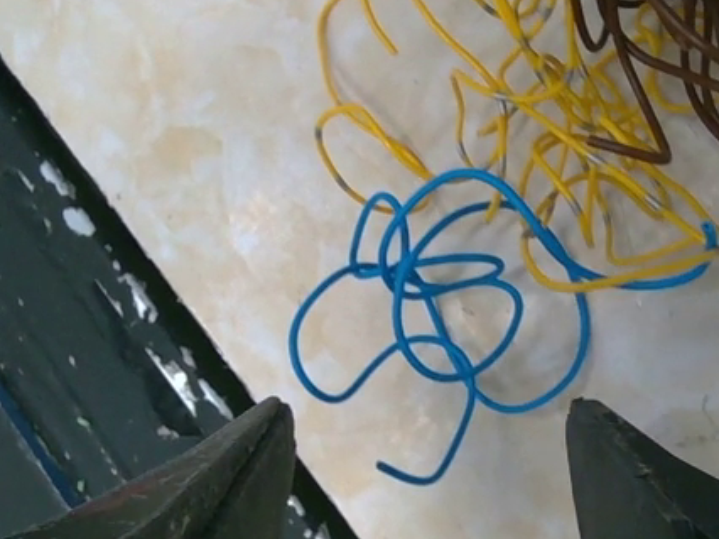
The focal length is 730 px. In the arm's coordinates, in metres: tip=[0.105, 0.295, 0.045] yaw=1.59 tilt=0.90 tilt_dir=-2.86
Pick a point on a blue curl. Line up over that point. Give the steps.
Blue curl: at (437, 298)
Spot straight below the gripper: (481, 391)
Offset right in the image ≈ -0.012 m
Offset up in the image ≈ 0.023 m
Image right, in the arm's axes = (cos(yaw), sin(yaw)) = (cos(1.59), sin(1.59)) = (-0.019, 1.000)
Image up, in the arm's axes = (-sin(yaw), cos(yaw)) = (-1.000, -0.019)
Move = offset right × image right + offset up × image up = -0.012 × (-0.019, 1.000) + 0.023 × (-1.000, -0.019) = (-0.023, -0.012) m
Goal = tip + move = (0.105, 0.295) + (-0.023, -0.012) = (0.082, 0.283) m
Distance to move = √((-0.023)² + (-0.012)²) = 0.026 m
Already lined up (within 0.02 m)? 0.026 ≥ 0.02, so no
